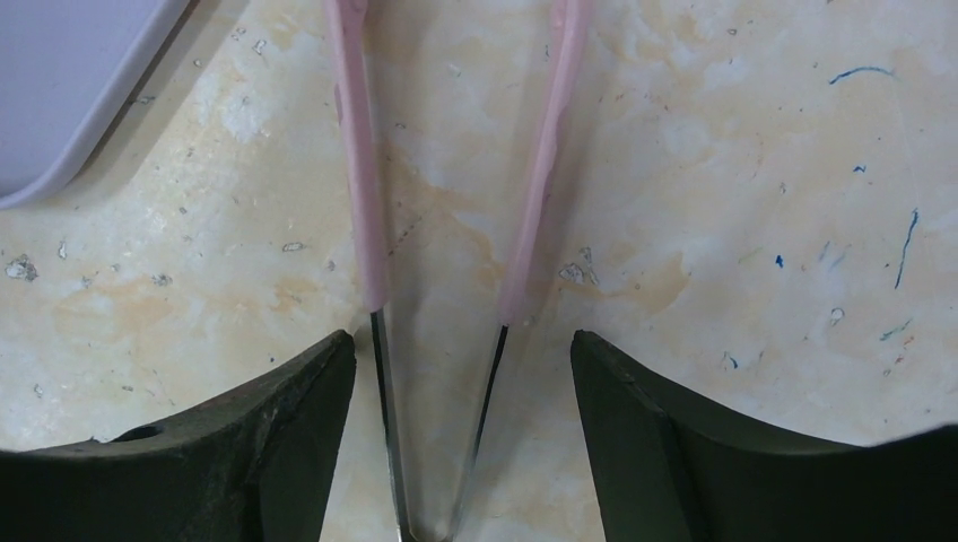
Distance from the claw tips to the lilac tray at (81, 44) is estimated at 14 centimetres.
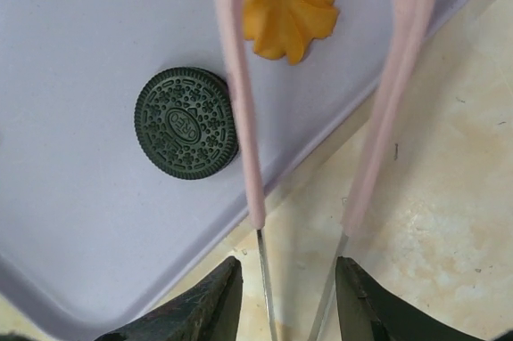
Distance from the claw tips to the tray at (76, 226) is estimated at 12 centimetres.
